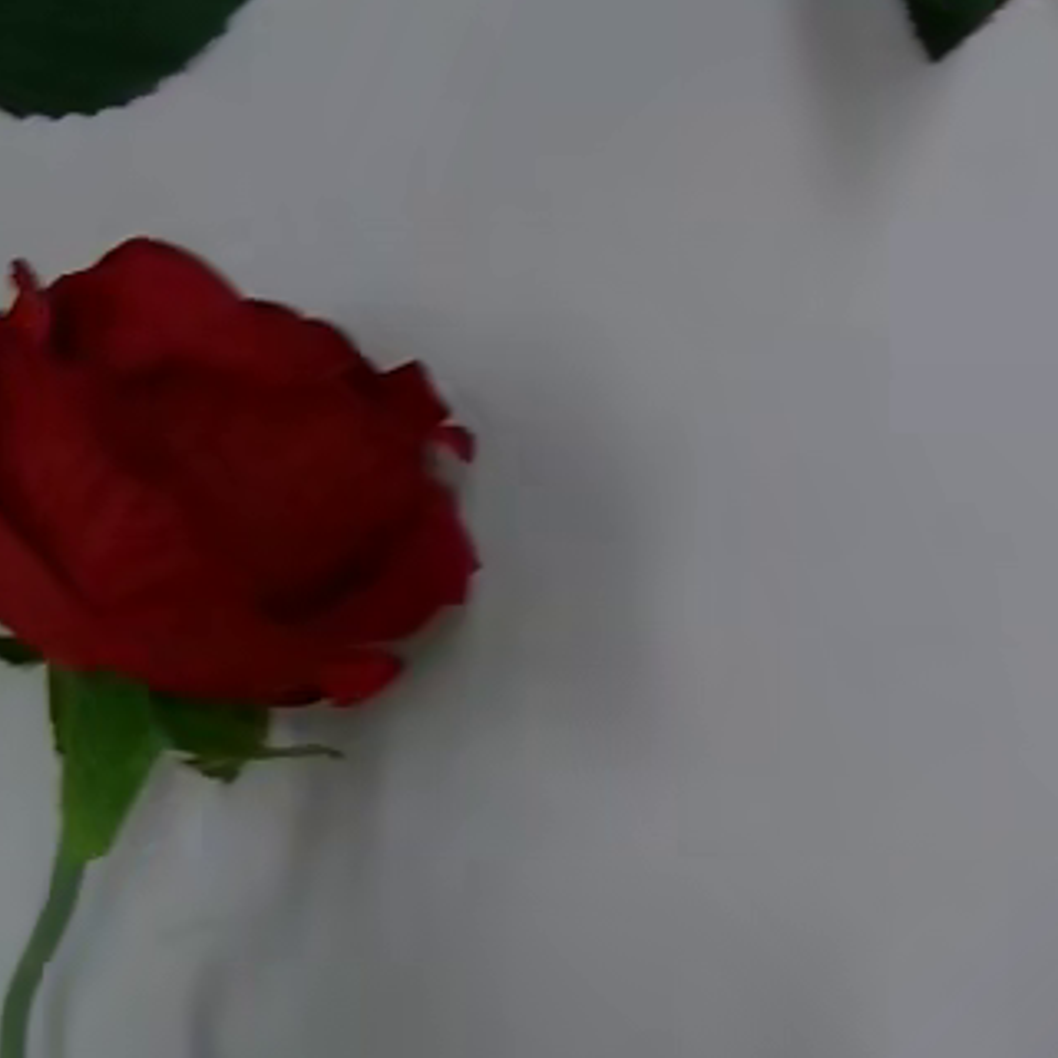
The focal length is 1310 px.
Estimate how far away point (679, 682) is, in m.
0.217
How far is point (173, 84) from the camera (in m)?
0.238
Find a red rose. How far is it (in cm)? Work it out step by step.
Pixel: (153, 464)
Endpoints: (74, 670), (250, 303)
Span in pixels = sqrt((250 - 74)^2 + (670 - 303)^2) = 407 px
Physical span ≈ 5.6 cm
Distance from the camera = focal length * physical span / span in pixels = 1310 * 5.6 / 407 = 18.0 cm
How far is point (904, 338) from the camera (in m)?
0.209
